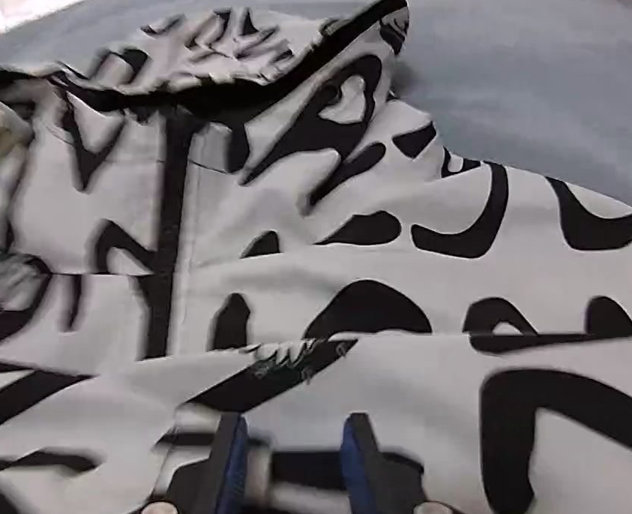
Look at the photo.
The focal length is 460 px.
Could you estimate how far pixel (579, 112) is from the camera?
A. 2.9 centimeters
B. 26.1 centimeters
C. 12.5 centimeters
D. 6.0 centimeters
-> B. 26.1 centimeters
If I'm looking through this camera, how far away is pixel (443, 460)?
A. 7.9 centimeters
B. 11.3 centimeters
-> B. 11.3 centimeters
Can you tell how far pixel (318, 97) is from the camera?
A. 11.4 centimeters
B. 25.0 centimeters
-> B. 25.0 centimeters
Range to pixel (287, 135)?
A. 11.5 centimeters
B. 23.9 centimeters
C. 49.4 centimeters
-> B. 23.9 centimeters
